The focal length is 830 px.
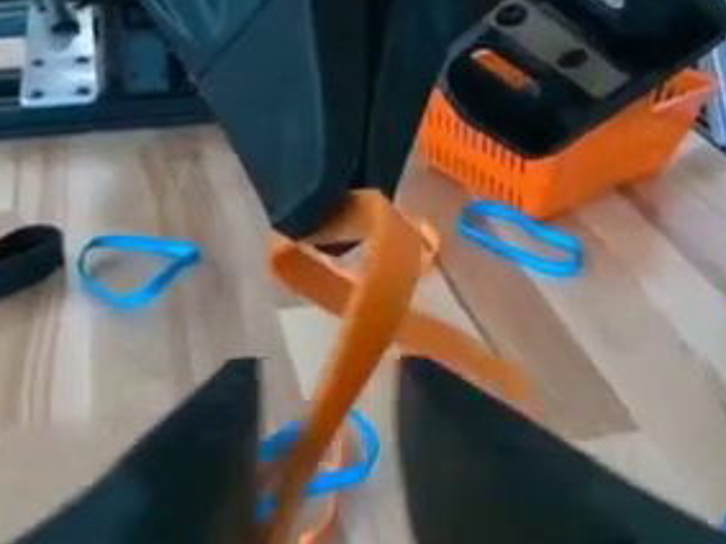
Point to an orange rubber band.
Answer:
(352, 340)

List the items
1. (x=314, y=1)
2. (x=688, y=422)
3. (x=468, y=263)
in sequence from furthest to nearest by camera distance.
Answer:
(x=468, y=263) > (x=688, y=422) > (x=314, y=1)

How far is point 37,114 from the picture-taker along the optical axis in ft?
1.685

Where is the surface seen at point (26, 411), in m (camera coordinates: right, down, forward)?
(-0.139, 0.058, 0.329)

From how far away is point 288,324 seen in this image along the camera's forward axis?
390 millimetres

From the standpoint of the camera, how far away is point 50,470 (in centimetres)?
30.6

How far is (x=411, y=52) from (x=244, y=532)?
0.070m

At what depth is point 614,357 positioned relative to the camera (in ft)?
1.273

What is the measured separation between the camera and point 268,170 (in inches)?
4.34

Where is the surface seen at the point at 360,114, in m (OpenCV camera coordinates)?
(-0.001, -0.020, 0.108)

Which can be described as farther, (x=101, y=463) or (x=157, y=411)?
(x=157, y=411)

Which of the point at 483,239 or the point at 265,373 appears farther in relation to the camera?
the point at 483,239

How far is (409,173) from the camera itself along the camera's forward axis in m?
0.509

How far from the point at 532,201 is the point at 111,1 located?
0.919 feet

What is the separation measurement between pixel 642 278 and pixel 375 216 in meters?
0.368

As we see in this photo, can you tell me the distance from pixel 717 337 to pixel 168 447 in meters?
0.376

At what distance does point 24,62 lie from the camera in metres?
0.553

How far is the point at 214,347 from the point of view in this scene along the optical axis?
37.2 centimetres
